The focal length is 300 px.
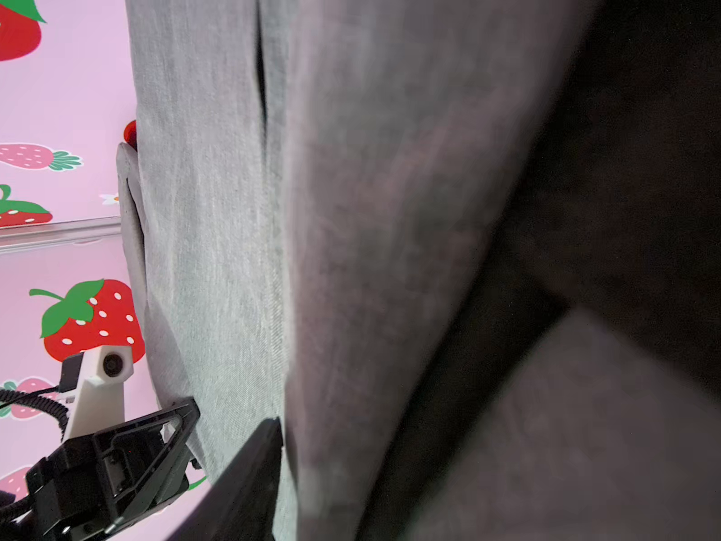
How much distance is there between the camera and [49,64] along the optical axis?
0.301 meters

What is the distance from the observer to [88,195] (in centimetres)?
54.3

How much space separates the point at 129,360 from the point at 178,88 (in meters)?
0.203

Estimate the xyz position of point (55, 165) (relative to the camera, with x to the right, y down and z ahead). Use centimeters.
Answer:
(-45.8, -14.6, 44.4)

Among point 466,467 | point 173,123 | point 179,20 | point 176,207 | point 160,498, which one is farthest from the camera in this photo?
point 160,498

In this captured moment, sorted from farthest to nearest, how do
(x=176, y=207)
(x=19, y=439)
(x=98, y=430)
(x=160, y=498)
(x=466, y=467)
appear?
(x=19, y=439) > (x=160, y=498) > (x=98, y=430) > (x=176, y=207) > (x=466, y=467)

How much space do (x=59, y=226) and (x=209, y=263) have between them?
26.82 inches

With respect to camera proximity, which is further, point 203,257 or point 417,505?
point 203,257

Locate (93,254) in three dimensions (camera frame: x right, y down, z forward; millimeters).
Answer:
(-571, -33, 638)

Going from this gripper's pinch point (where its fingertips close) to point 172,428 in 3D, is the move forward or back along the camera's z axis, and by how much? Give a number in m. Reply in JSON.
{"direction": "forward", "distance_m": 0.161}

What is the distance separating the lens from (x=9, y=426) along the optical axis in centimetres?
53.4

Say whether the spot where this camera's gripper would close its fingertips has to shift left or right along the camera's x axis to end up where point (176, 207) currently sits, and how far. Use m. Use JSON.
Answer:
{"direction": "left", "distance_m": 0.116}

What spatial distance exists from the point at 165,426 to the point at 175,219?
168 mm

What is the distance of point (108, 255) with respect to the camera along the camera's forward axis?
0.652 m

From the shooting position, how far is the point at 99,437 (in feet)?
0.684

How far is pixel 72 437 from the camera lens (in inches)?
8.09

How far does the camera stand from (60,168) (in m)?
0.456

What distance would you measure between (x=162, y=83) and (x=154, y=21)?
0.025m

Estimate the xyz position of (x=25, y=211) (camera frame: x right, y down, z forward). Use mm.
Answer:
(-596, -97, 527)

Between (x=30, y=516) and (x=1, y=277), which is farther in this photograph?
(x=1, y=277)

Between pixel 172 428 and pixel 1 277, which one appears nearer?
pixel 172 428

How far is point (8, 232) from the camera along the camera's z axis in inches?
21.76

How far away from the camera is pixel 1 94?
0.316 metres

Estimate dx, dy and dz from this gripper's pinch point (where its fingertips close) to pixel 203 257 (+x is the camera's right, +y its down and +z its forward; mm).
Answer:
(-88, -56, 74)

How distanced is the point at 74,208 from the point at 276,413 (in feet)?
2.271

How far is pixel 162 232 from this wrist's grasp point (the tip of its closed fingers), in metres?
0.222

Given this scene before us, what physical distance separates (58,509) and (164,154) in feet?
0.722
